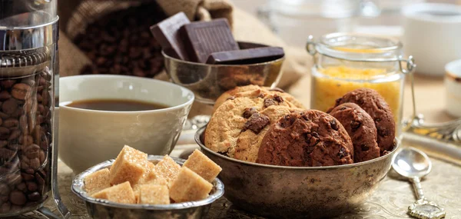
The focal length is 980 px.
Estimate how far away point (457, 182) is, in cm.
76.2
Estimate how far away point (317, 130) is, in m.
0.662
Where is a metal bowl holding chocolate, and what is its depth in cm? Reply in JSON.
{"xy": [213, 57], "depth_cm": 79.2}
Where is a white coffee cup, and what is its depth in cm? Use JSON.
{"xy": [118, 126], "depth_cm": 71.7}
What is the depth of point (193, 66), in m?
0.805
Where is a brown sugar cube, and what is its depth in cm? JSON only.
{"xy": [117, 194], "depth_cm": 61.4}
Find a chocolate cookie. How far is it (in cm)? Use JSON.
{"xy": [306, 141], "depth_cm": 65.8}
